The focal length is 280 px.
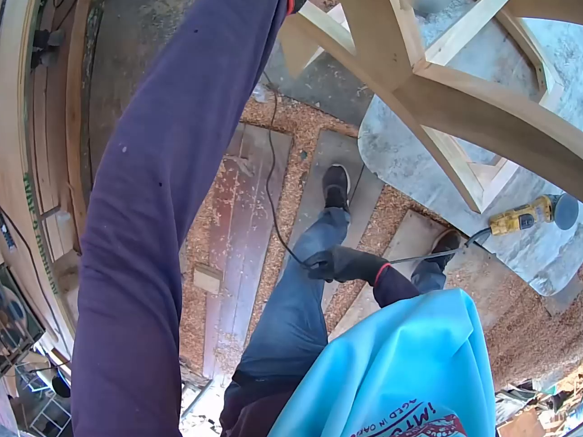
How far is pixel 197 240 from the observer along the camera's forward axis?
4.566 feet

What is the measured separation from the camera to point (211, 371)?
6.643 ft

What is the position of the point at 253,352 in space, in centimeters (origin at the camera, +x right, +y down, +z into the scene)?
(-7.7, 28.8, 54.2)

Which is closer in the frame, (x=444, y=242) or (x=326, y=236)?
(x=326, y=236)

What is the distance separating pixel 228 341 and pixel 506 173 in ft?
6.01

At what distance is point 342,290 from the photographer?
1.34 meters

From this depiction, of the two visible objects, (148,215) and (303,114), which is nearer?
(148,215)

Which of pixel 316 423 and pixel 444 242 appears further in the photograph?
pixel 444 242

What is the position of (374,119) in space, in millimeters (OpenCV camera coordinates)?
(204, -238, 617)

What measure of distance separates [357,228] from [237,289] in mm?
758

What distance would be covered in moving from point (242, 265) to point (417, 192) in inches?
38.50

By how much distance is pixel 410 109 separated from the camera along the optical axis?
397 millimetres

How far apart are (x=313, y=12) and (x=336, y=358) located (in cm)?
48.1

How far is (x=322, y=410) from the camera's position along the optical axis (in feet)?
0.49

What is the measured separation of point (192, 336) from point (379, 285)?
5.830 ft

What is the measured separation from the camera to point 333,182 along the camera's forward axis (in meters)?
1.08

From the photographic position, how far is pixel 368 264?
0.50 m

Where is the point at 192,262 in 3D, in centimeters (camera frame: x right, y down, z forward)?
(-54.3, 24.1, 144.5)

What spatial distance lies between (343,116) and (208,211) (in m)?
0.76

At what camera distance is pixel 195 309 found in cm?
168.8

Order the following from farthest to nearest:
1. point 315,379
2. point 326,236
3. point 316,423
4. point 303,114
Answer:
point 303,114 → point 326,236 → point 315,379 → point 316,423

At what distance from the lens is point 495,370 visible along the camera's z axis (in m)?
1.22

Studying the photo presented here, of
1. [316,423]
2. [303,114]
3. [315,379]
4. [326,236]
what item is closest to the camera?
[316,423]
